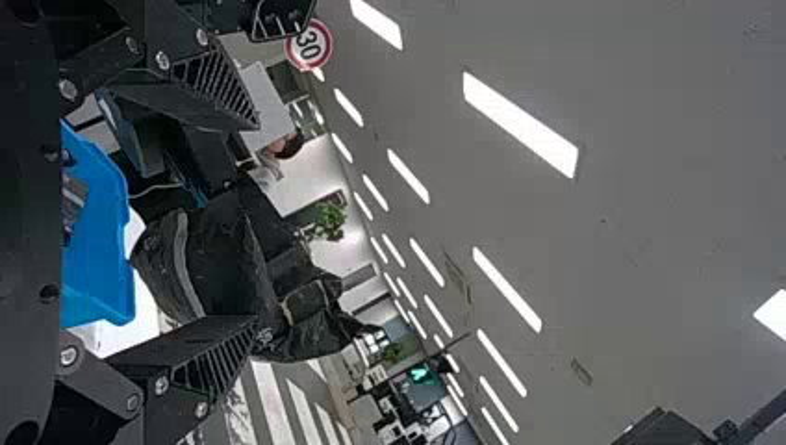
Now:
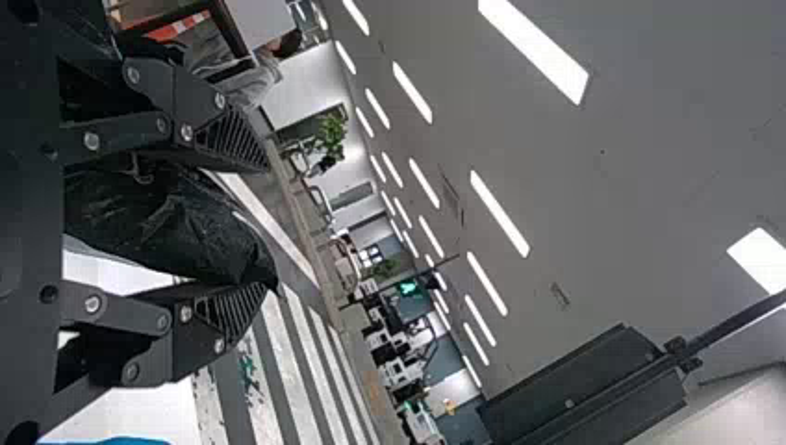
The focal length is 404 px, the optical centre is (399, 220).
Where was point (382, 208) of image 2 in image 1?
[386, 289]
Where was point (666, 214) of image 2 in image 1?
[679, 279]
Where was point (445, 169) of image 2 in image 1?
[446, 246]
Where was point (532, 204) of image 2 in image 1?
[539, 277]
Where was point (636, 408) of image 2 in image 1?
out of view
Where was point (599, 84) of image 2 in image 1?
[590, 159]
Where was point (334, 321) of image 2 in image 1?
[343, 417]
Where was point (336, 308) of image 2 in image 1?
[344, 402]
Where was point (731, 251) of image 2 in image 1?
[757, 315]
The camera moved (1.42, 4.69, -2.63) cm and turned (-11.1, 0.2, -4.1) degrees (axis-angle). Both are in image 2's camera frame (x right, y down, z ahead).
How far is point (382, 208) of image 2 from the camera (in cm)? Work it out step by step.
In image 1: (386, 289)
Lens distortion: small
With the camera's turn undone = (386, 289) rotated by (11.1, -0.2, 4.1) degrees = (383, 209)
Disparity in x = 383 - 382 = 1 px, too small to triangulate
Depth by eye ≈ 897.6 cm
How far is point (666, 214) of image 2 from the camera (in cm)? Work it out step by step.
In image 1: (679, 279)
Lens distortion: small
With the camera's turn undone = (679, 279) rotated by (11.1, -0.2, 4.1) degrees = (671, 220)
Disparity in y = 220 - 214 = 6 px, too small to triangulate
Depth by eye ≈ 239.4 cm
